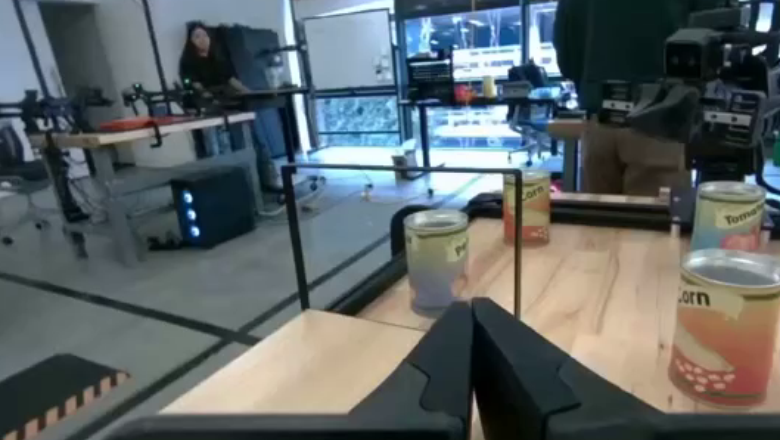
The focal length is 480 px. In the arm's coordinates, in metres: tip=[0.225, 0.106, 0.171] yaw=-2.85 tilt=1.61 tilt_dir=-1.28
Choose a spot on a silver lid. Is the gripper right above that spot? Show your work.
Silver lid: at (724, 267)
Going straight down, the gripper lands: below the image
Error right in the image ≈ 0.199 m
Error up in the image ≈ 0.220 m
Image right, in the arm's axes = (cos(yaw), sin(yaw)) = (cos(-2.85), sin(-2.85)) = (-0.958, -0.287)
Image up, in the arm's axes = (-sin(yaw), cos(yaw)) = (0.287, -0.958)
Move = error right · image right + error up · image up = 0.199 · (-0.958, -0.287) + 0.220 · (0.287, -0.958) = (-0.128, -0.268) m
New position = tip + move = (0.225, 0.106) + (-0.128, -0.268) = (0.097, -0.162) m
Length of the move = √((-0.128)² + (-0.268)²) = 0.297 m
Lined up (within 0.02 m)? 0.297 ≥ 0.02, so no
